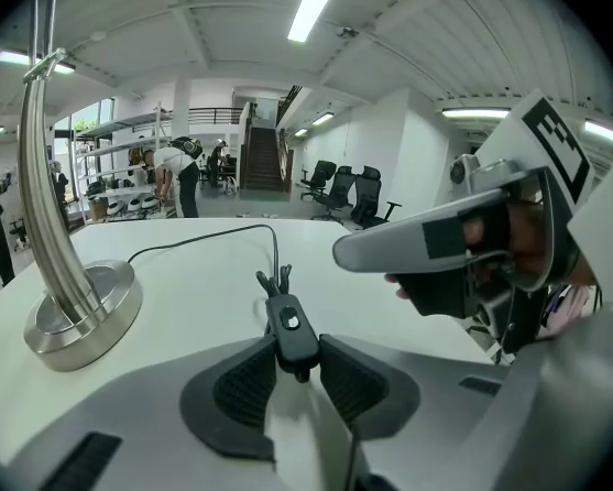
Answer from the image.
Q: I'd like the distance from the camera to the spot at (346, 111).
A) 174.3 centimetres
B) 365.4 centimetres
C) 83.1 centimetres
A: B) 365.4 centimetres
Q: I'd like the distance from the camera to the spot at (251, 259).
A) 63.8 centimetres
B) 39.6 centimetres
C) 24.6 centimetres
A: C) 24.6 centimetres
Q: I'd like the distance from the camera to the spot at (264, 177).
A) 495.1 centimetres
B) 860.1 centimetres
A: A) 495.1 centimetres
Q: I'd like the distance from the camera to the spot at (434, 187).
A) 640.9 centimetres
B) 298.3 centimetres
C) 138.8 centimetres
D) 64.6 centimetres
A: B) 298.3 centimetres
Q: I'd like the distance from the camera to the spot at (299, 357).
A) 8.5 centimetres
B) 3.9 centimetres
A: A) 8.5 centimetres
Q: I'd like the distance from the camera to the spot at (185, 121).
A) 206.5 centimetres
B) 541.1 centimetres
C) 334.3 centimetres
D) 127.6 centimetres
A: A) 206.5 centimetres
